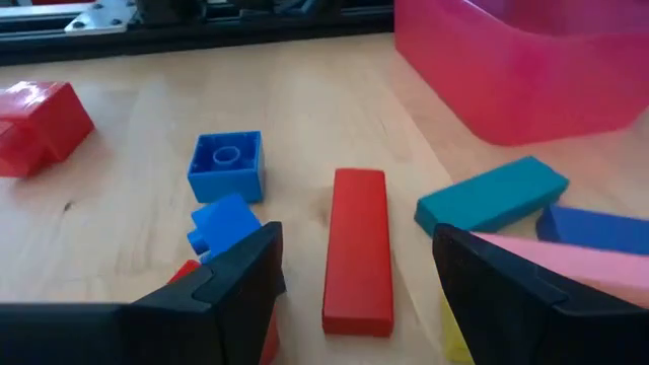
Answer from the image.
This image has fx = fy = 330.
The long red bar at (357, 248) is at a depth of 12.9 cm.
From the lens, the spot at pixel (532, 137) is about 19.4 cm away.
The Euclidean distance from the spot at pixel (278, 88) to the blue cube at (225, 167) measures 11.4 cm.
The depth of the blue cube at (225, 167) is 15.6 cm.
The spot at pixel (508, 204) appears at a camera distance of 14.5 cm.
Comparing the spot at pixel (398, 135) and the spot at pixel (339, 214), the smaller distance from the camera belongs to the spot at pixel (339, 214).
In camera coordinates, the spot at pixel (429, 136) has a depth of 20.5 cm.
